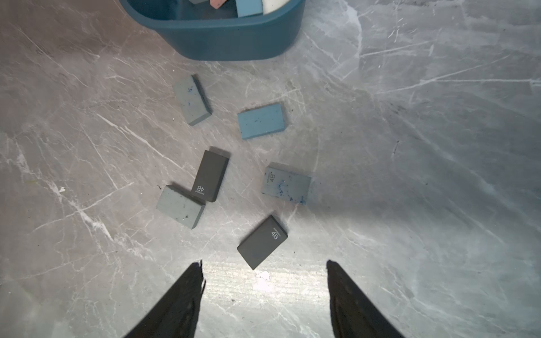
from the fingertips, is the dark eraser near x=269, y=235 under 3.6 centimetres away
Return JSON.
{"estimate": false}
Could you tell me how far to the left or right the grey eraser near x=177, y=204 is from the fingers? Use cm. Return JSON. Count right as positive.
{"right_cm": -8.9}
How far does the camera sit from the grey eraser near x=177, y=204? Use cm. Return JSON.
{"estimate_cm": 19.2}
